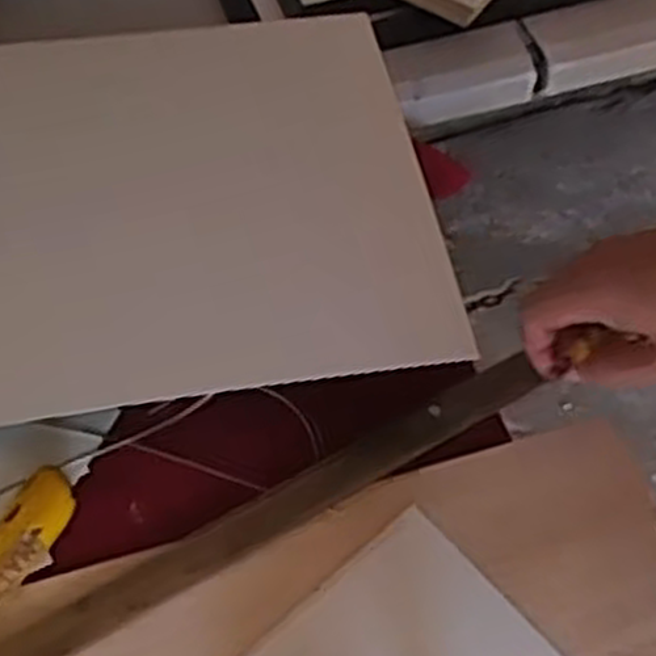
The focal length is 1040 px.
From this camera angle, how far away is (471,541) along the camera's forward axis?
585 mm

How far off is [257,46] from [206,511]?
0.390 m

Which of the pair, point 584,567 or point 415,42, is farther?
point 415,42

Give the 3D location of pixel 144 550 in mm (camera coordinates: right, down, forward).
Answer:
(-101, 121, 572)

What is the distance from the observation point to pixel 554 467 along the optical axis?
608 mm

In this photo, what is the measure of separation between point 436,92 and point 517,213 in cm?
93.3

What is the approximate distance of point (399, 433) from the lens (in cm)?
61.0

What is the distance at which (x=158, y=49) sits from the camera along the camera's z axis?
2.590 ft

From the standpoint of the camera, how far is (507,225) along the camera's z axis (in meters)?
1.669

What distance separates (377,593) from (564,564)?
102 mm

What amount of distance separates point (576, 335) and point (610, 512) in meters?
0.115

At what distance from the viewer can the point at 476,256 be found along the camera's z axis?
1.574 m

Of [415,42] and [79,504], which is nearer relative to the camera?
[79,504]

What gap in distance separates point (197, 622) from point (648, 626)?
233mm

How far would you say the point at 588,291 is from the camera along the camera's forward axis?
521 mm

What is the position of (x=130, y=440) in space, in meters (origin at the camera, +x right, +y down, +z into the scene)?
(-0.115, 0.065, 0.601)

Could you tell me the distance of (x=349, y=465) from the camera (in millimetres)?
599

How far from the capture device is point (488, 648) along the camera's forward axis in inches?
21.95

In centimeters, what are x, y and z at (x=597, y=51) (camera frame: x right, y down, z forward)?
(21.0, -21.7, 81.6)

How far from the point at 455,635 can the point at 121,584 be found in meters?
0.178
